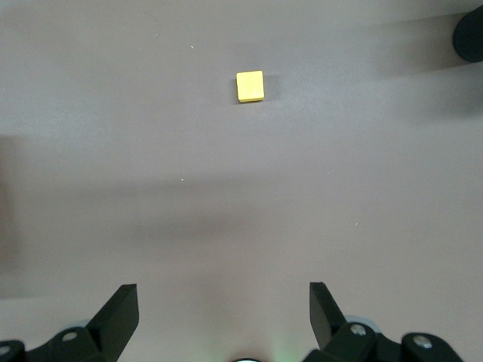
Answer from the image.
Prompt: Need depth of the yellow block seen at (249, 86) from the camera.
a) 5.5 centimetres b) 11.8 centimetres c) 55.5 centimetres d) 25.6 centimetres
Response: c) 55.5 centimetres

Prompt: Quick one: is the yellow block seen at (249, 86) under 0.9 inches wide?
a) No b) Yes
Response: a) No

